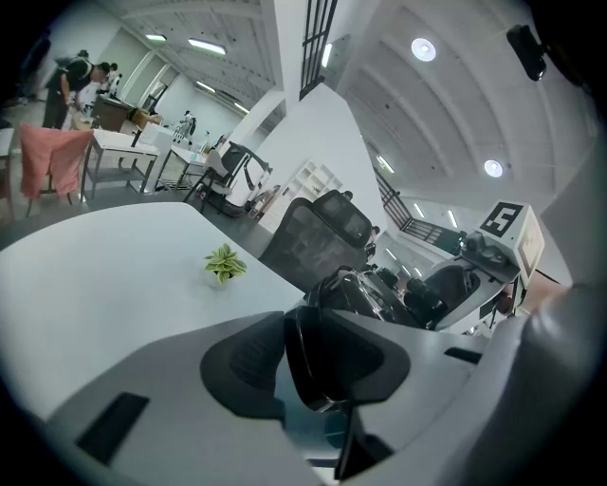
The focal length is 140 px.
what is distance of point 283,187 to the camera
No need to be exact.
Roughly 3.26m

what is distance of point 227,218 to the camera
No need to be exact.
Roughly 2.22m

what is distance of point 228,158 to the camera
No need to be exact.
Roughly 1.92m

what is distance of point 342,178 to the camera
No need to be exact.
Roughly 3.31m

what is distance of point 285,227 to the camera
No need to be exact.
Roughly 0.73m

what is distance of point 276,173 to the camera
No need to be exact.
Roughly 3.20m

